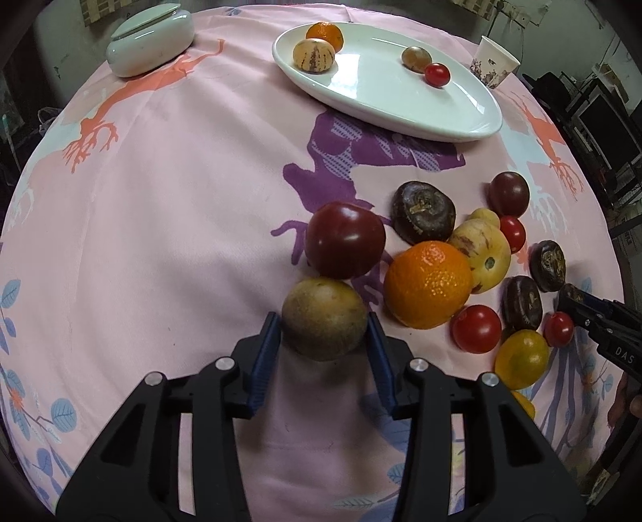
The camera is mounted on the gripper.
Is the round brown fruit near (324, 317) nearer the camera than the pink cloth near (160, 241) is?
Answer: yep
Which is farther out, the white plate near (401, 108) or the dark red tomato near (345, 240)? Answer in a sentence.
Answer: I think the white plate.
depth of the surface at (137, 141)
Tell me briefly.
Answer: Roughly 15.5cm.
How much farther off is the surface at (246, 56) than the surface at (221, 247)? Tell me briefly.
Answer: Around 7.3cm, I think.
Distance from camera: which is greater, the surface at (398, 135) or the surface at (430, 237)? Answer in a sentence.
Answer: The surface at (398, 135) is further.
